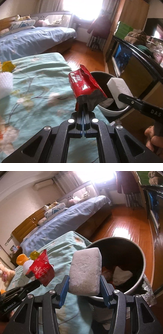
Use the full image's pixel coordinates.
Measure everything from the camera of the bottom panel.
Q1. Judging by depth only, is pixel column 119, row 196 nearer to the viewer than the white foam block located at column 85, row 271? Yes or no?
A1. No

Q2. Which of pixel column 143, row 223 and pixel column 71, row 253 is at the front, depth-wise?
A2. Pixel column 71, row 253

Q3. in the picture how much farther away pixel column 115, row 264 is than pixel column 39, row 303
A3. About 0.210 meters

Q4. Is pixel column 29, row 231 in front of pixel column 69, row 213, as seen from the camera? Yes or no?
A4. No

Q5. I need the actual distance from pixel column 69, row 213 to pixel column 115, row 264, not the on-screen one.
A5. About 0.749 meters

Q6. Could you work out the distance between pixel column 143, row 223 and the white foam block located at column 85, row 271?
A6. About 1.333 meters

